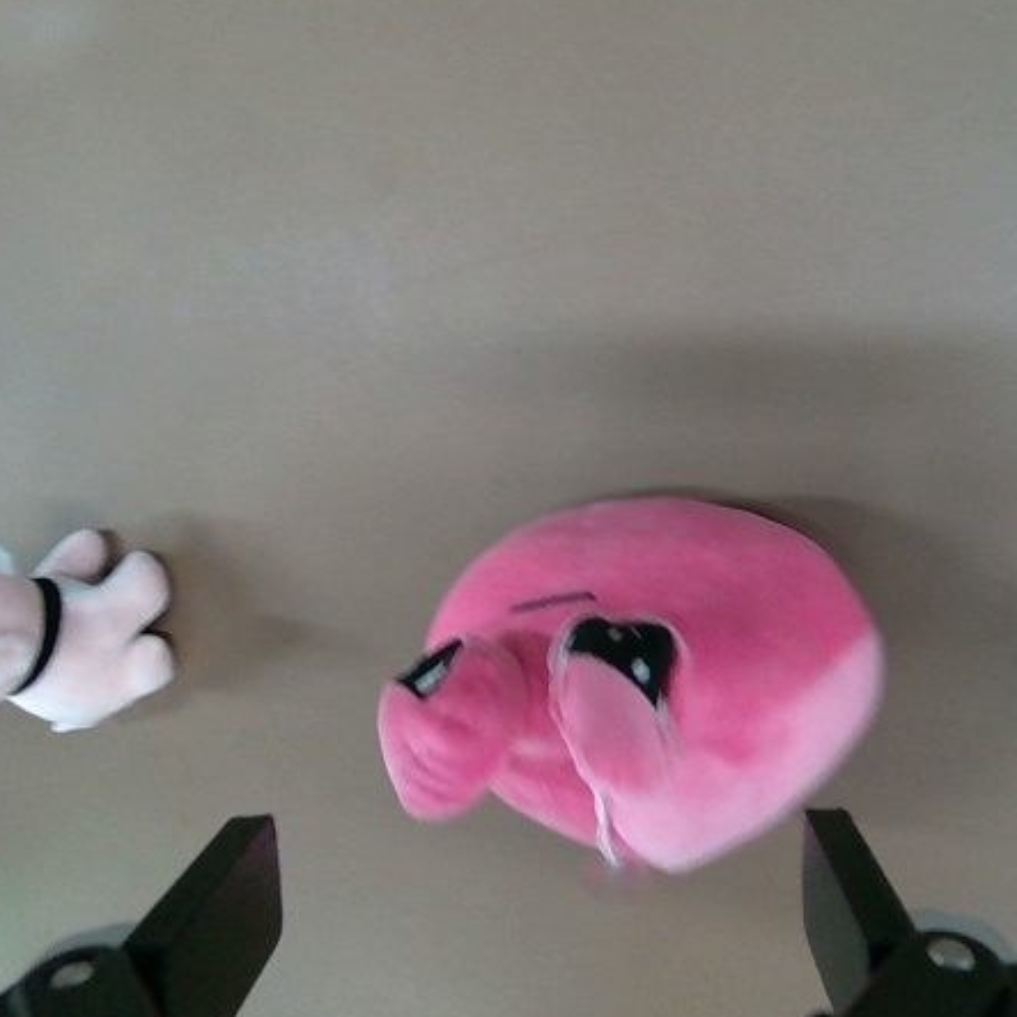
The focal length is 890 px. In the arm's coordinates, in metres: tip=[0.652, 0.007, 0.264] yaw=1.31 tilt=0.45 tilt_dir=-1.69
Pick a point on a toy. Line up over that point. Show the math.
Toy: pixel (648, 671)
Going straight down, the gripper lands at: (762, 601)
Gap right in the picture ≈ -0.016 m
Gap up in the picture ≈ -0.004 m
Picture right, in the arm's axes = (cos(yaw), sin(yaw)) = (cos(1.31), sin(1.31)) = (0.258, 0.966)
Picture up, in the arm's axes = (-sin(yaw), cos(yaw)) = (-0.966, 0.258)
Move = gap right × picture right + gap up × picture up = -0.016 × (0.258, 0.966) + (-0.004) × (-0.966, 0.258) = (0.000, -0.016) m
Goal = tip + move = (0.652, 0.007) + (0.000, -0.016) = (0.652, -0.009) m
Length of the move = √(0.000² + (-0.016)²) = 0.016 m
Lined up before moving (within 0.02 m)? 0.016 < 0.02, so yes
